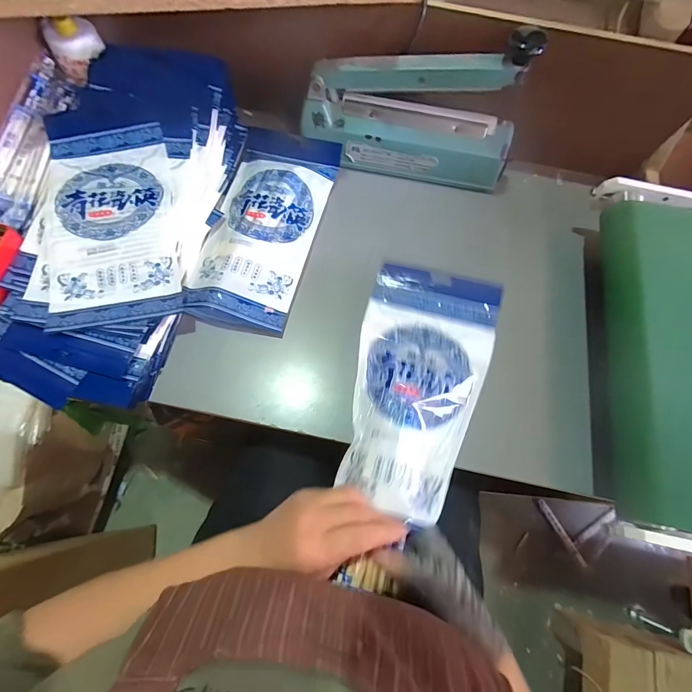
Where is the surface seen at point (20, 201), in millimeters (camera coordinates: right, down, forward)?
(-442, -197, 475)

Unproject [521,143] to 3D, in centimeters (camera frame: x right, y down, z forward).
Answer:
(29.2, -33.7, 58.2)

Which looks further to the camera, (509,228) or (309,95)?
(509,228)

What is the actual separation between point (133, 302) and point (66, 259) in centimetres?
10.2

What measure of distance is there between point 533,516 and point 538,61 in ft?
3.189

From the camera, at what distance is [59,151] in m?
0.482

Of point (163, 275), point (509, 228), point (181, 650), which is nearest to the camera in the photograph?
point (181, 650)

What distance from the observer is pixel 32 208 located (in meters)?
0.465

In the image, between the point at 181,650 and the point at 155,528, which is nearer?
the point at 181,650

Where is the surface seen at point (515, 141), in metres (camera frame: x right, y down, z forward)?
(0.282, -0.341, 0.583)

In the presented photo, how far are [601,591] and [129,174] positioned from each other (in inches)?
51.61

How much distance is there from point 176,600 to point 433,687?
16.9cm

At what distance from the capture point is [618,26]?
1.480 feet

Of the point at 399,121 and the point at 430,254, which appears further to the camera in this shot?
the point at 430,254

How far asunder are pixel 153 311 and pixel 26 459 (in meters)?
0.473

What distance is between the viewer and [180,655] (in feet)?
0.631

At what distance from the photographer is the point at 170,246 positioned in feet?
1.467

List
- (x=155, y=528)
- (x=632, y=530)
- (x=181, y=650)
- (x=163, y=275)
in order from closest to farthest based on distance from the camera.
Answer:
1. (x=181, y=650)
2. (x=632, y=530)
3. (x=163, y=275)
4. (x=155, y=528)

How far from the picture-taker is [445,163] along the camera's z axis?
51.8 cm

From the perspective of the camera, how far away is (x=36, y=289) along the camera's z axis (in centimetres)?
42.5

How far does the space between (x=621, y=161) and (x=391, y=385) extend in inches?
20.20

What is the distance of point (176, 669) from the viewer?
0.186m

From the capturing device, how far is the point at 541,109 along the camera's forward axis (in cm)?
54.3
